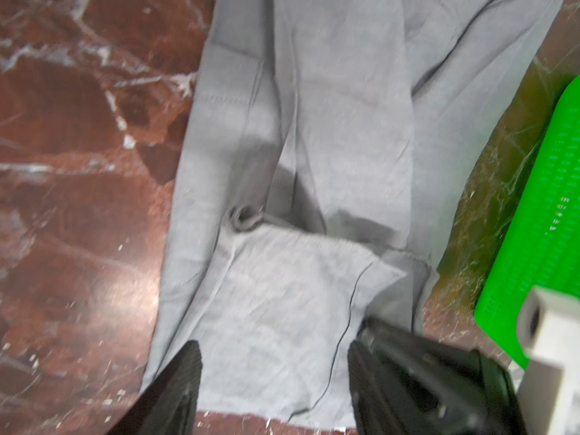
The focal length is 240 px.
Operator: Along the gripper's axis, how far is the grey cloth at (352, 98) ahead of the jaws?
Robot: The along-axis distance from the fingertips to the grey cloth at (352, 98) works out to 9 cm.
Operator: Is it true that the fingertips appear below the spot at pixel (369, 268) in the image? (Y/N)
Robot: Y.
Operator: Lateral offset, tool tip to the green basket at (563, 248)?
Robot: To line the gripper up with the green basket at (563, 248), it needs to move 29 cm to the right.
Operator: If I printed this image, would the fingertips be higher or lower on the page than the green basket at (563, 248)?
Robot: The fingertips are lower in the image.
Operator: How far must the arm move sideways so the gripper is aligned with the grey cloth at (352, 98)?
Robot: The side-to-side move that centers the gripper on the grey cloth at (352, 98) is 5 cm to the right.
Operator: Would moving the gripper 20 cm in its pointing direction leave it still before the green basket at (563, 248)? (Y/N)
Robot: N
